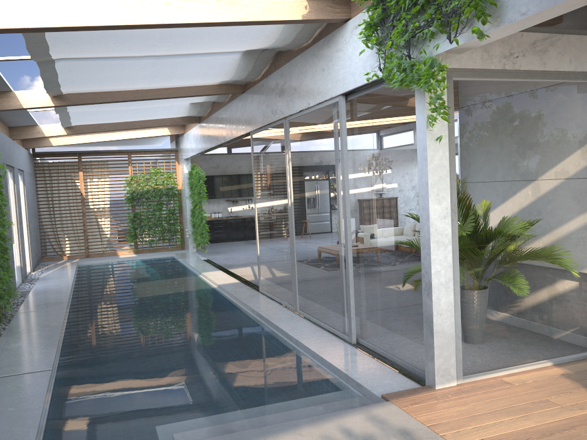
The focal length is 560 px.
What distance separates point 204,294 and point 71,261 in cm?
743

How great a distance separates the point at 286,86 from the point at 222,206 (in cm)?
1217

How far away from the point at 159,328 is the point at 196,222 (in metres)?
8.58

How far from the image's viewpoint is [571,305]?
5172 millimetres

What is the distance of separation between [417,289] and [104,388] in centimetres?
311

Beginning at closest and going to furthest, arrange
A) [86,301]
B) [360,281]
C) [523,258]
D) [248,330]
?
[523,258] → [360,281] → [248,330] → [86,301]

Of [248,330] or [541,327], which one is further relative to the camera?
[248,330]

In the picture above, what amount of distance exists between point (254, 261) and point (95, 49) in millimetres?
8212

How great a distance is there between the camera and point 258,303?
8.61 m

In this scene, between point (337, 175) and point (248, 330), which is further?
point (248, 330)

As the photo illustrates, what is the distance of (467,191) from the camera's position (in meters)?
4.73

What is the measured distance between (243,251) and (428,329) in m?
11.6

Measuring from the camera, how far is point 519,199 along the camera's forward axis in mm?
4918

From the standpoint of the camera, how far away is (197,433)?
4.23 meters

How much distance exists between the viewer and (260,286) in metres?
9.50

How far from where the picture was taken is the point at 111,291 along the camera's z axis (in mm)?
10714

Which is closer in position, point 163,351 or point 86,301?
point 163,351

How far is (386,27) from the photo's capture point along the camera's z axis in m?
4.77

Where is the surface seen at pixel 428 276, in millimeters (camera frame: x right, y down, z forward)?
(1121, 473, 4628)

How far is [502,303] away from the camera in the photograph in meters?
4.90

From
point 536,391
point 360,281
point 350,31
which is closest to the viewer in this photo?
point 536,391

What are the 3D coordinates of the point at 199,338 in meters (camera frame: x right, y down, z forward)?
(-1.18, 1.49, 6.98)

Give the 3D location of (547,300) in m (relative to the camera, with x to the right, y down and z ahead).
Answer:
(2.32, 0.74, 5.07)
